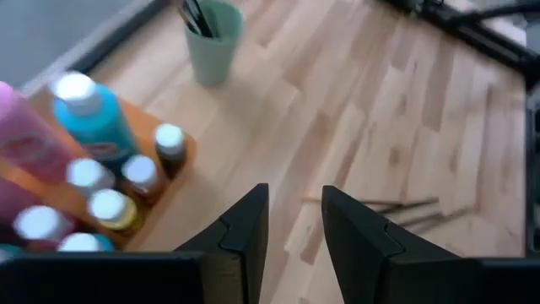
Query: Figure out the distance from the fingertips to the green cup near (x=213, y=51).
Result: About 30.4 cm straight-line.
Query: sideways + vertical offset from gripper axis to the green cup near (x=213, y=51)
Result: Shift 8.8 cm to the left and 6.1 cm up.
